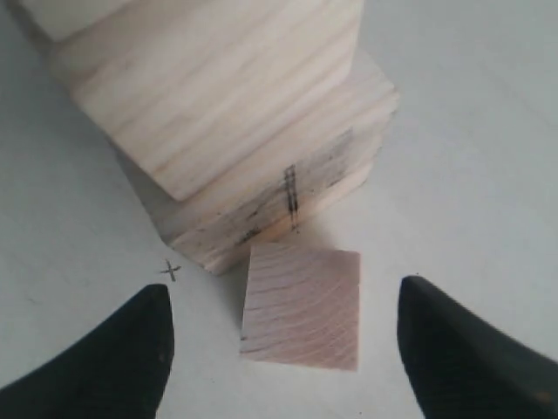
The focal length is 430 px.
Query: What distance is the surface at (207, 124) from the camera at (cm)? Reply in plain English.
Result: Around 9.0 cm.
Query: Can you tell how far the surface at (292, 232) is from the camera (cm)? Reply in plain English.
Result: 19.1 cm, roughly.
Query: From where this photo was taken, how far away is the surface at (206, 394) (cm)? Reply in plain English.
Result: Estimated at 17.4 cm.
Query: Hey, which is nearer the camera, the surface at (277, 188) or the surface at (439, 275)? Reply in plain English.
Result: Pretty sure it's the surface at (277, 188).
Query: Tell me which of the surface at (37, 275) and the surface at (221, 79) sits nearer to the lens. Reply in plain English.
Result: That's the surface at (221, 79).
